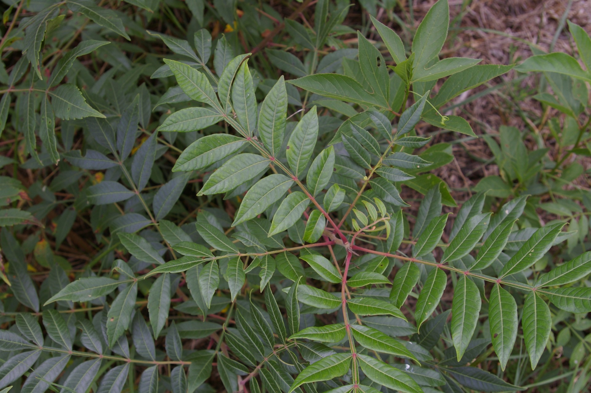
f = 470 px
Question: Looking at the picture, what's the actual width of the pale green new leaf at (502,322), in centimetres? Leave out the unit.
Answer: 1.9

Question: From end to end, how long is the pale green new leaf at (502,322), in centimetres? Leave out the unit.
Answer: 6.0

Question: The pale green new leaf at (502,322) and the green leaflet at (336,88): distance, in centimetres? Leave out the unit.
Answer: 22.3

